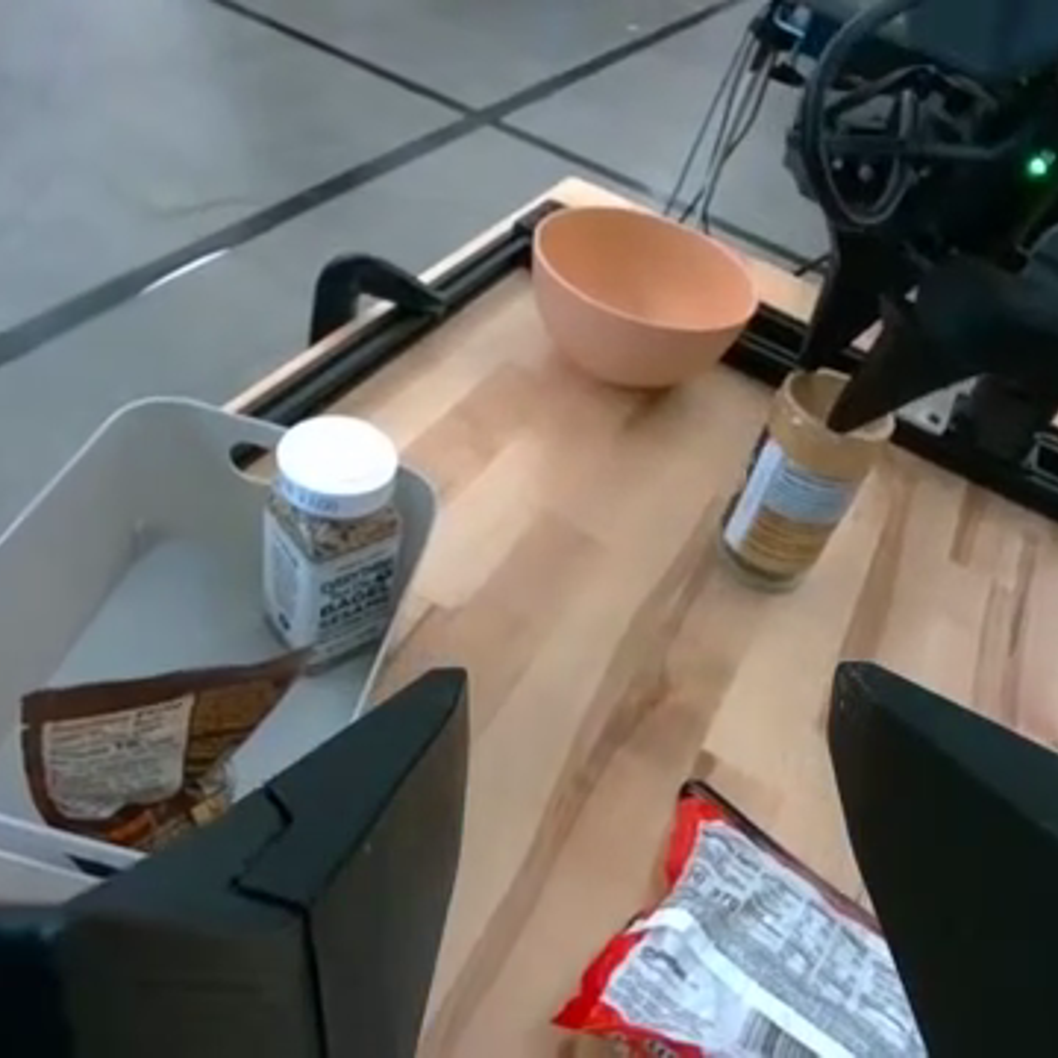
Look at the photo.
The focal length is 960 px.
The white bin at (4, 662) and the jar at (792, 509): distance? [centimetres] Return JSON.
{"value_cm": 35.6}
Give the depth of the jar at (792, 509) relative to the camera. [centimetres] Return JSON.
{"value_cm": 48.7}
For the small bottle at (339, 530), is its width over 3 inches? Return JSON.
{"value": false}
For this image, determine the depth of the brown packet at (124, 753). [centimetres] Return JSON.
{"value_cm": 27.9}
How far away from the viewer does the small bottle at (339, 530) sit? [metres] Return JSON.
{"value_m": 0.360}
